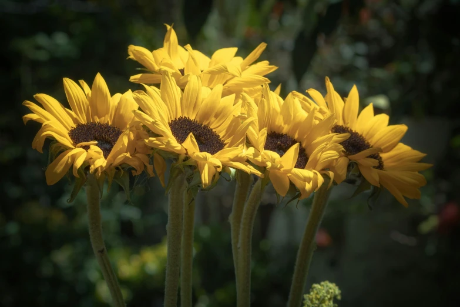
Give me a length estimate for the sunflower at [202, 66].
148 mm
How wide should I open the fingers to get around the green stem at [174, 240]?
13 mm
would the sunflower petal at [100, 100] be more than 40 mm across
no
